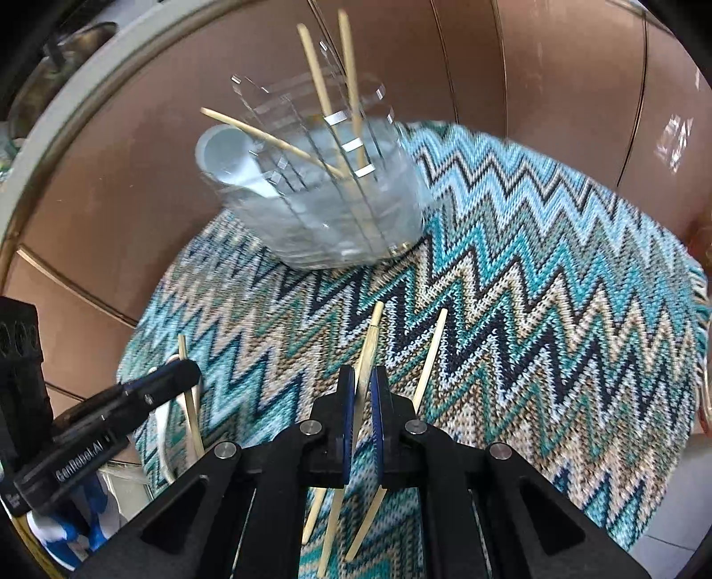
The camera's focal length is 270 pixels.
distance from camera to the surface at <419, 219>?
Its depth is about 20.8 cm.
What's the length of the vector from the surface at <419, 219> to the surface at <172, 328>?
approx 30.9 cm
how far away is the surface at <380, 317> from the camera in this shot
About 20.7 cm.
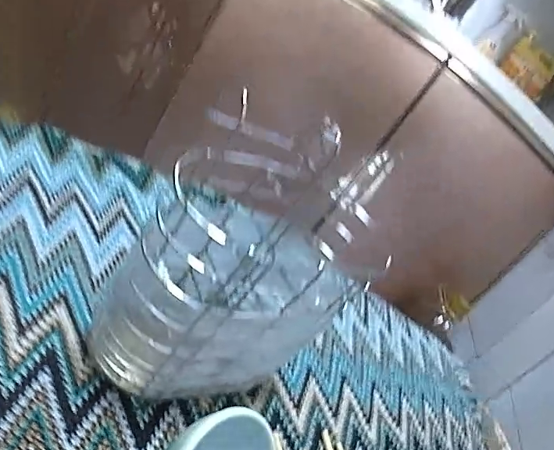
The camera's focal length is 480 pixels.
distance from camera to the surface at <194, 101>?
Its depth is about 108.3 cm.
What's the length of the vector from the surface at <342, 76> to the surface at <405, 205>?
approx 32.5 cm
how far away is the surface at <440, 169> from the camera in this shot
About 106.4 cm.
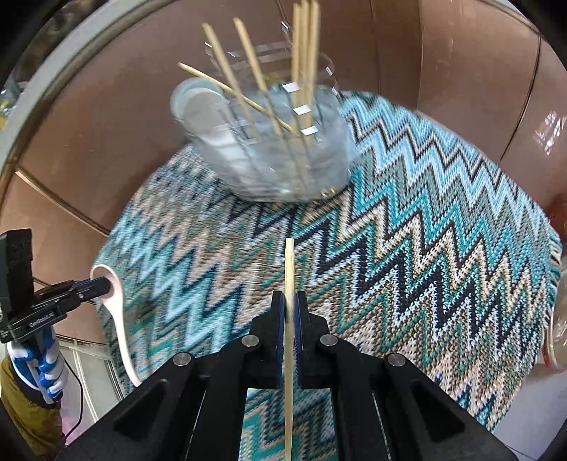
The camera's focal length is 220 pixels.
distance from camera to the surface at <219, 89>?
Its depth is about 15.6 cm.
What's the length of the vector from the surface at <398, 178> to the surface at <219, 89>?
approx 20.6 cm
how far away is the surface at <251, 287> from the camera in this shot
About 20.7 cm.
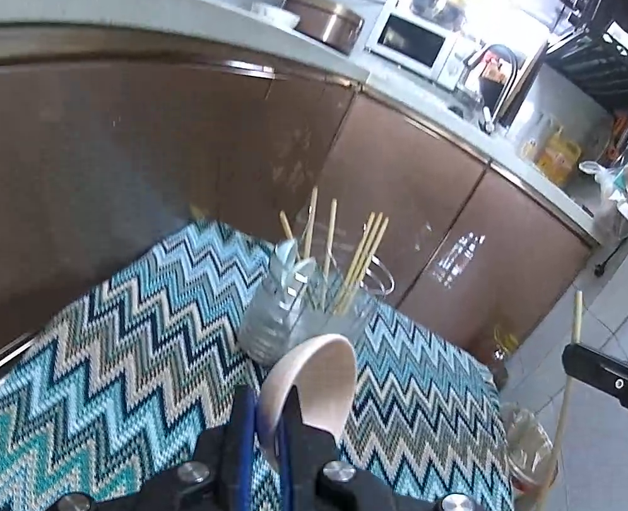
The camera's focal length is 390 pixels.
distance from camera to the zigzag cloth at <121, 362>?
Its depth is about 34.4 cm.
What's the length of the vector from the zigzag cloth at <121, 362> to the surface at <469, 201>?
approx 106.4 cm
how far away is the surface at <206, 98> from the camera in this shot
About 45.3 cm.
